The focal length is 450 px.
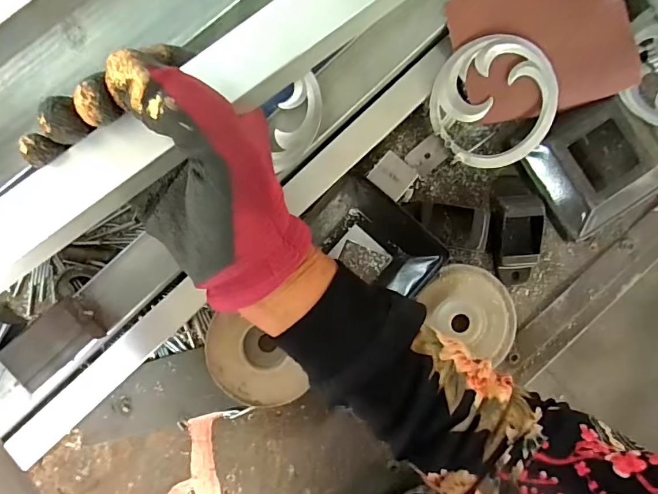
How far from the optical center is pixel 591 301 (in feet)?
1.287

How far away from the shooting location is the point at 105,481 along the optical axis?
1.276 ft

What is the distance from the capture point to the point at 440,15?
0.341 m

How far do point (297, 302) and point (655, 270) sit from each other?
127.2cm

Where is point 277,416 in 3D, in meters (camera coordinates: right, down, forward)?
(-0.045, 0.149, 0.396)

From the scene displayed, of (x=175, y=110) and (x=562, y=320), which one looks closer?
(x=175, y=110)

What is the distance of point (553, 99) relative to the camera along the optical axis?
0.362 meters

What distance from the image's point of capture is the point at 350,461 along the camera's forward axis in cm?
39.7

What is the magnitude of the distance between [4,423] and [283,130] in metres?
0.311

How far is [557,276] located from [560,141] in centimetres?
11.6

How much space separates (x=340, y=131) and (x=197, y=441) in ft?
0.957

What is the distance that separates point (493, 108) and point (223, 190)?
266 millimetres

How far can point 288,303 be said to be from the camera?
235mm

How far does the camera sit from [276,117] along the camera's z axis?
1.119 ft

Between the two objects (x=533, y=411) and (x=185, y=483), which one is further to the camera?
(x=185, y=483)

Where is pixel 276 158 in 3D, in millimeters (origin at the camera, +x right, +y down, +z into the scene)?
(-39, -66, 336)

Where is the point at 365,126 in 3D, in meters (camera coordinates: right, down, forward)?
(0.030, -0.098, 0.365)

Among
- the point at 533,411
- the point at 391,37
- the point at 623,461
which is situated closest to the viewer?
the point at 623,461

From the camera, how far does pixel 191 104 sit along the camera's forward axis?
0.178 meters

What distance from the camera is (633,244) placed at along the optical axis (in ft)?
1.287

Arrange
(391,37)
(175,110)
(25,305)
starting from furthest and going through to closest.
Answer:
(25,305) → (391,37) → (175,110)

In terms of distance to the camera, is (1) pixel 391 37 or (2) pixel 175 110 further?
(1) pixel 391 37

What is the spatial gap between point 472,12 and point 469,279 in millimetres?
207
